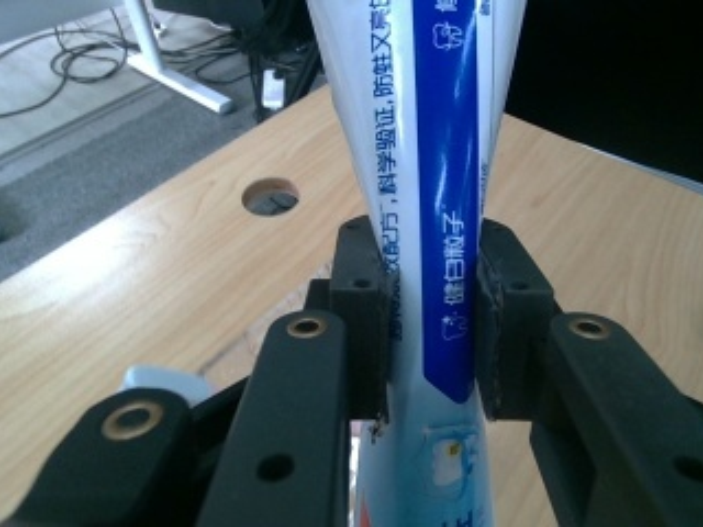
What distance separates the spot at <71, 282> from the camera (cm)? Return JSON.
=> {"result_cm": 35.8}
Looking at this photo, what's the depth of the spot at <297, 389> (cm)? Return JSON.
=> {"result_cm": 6.3}
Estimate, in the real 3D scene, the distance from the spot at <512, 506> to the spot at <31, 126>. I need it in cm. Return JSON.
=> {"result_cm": 169.2}
